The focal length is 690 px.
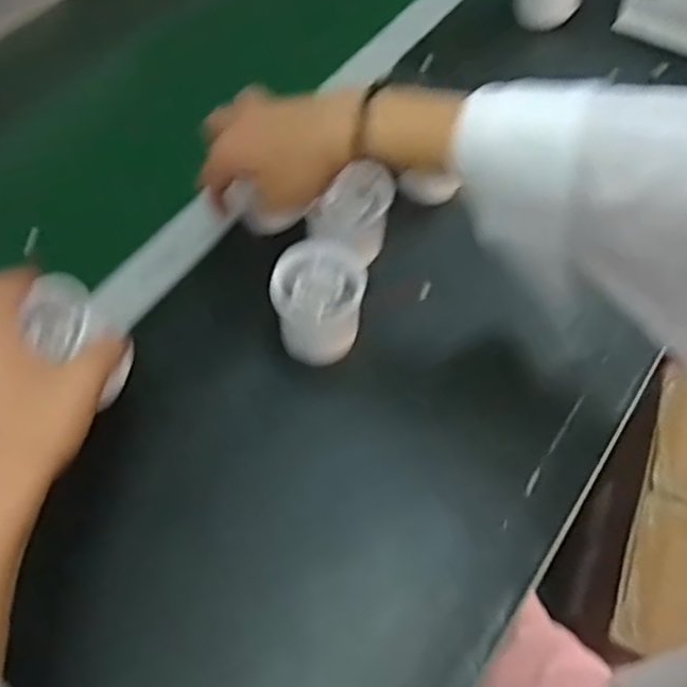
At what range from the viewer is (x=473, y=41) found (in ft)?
2.193

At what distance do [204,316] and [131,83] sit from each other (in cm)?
61.9

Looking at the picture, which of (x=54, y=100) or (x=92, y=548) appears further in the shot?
(x=54, y=100)

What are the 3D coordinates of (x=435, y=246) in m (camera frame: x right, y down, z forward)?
(0.064, -0.067, 0.488)

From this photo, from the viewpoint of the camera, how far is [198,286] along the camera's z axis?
478mm

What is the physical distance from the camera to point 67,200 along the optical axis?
89.9cm

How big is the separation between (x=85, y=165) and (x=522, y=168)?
28.94 inches

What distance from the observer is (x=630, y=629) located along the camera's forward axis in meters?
0.679

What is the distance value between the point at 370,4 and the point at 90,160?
0.770 meters

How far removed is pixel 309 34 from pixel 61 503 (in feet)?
4.030

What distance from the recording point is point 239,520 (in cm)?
48.8

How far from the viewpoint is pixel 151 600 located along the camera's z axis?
1.476ft

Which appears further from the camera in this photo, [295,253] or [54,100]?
[54,100]

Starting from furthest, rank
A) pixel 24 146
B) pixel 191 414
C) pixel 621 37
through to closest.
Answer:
pixel 24 146 > pixel 621 37 > pixel 191 414

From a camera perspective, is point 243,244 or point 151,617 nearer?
point 151,617

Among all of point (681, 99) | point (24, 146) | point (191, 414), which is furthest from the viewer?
point (24, 146)

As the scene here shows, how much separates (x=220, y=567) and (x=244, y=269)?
0.693 ft

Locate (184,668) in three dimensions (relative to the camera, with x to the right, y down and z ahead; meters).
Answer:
(-0.106, 0.217, 0.453)

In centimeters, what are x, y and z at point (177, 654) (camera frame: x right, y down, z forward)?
(-11.0, 20.6, 45.1)

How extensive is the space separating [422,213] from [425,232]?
1.3 centimetres

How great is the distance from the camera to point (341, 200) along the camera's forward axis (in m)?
0.481

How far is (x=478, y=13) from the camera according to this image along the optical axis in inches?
26.17

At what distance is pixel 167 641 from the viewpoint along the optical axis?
0.449m
